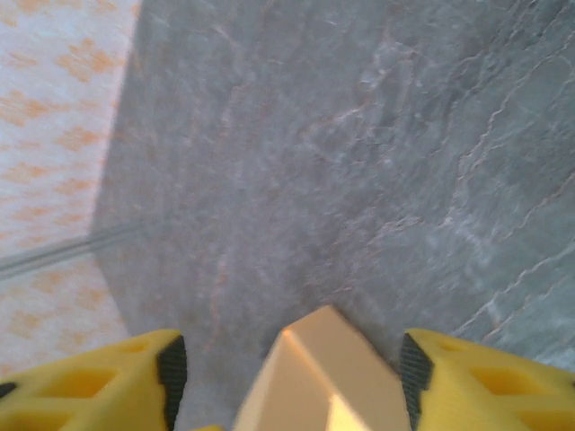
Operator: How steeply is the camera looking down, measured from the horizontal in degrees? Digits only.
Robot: 40
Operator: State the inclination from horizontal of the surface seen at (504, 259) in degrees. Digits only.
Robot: 0
